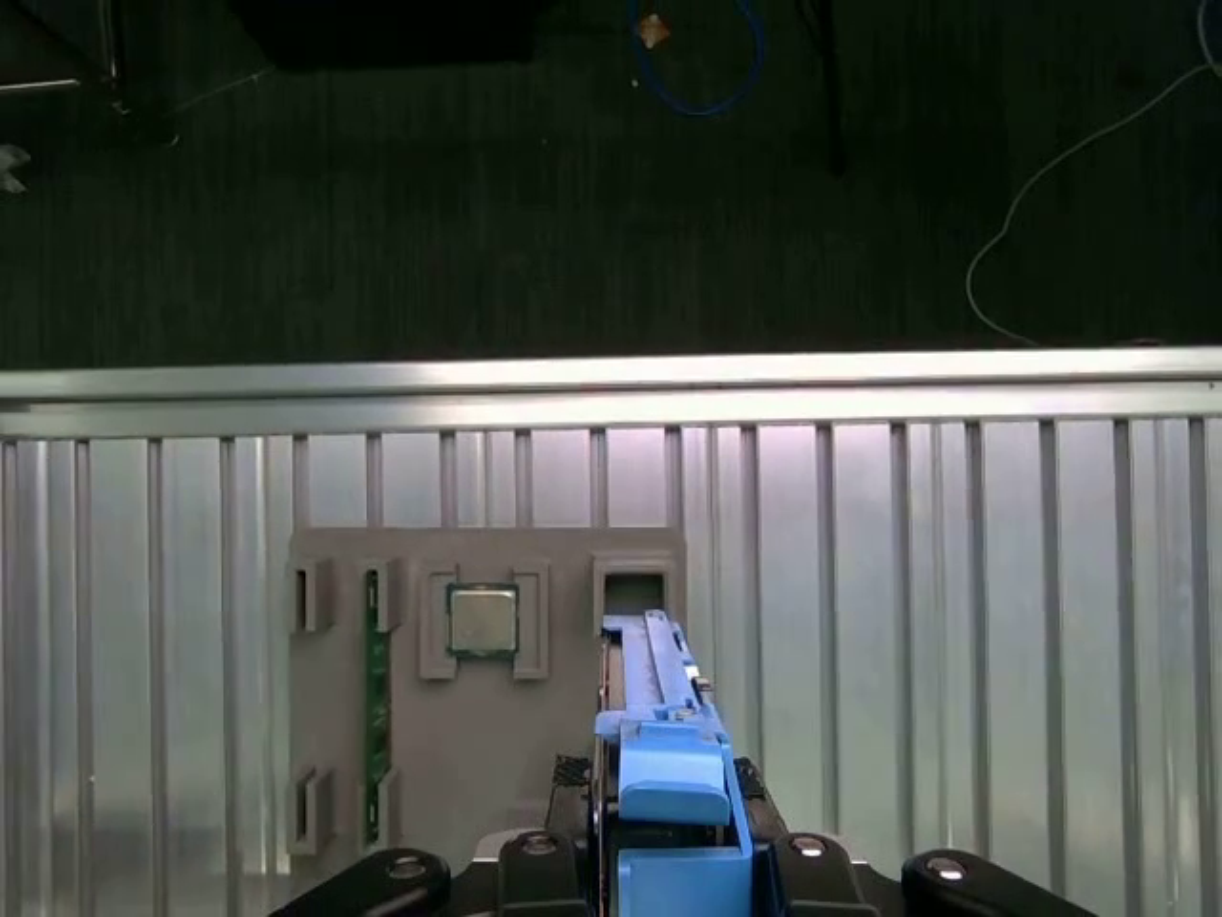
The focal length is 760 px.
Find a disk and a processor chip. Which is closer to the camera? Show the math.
Disk: at (650, 698), depth ~ 17.6 cm
Processor chip: at (482, 619), depth ~ 37.8 cm
Compare the depths: 17.6 < 37.8
Answer: disk
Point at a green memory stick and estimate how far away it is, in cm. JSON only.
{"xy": [379, 677], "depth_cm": 37.7}
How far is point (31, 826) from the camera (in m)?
0.398
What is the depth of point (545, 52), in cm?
121.6
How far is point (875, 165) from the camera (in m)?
1.218
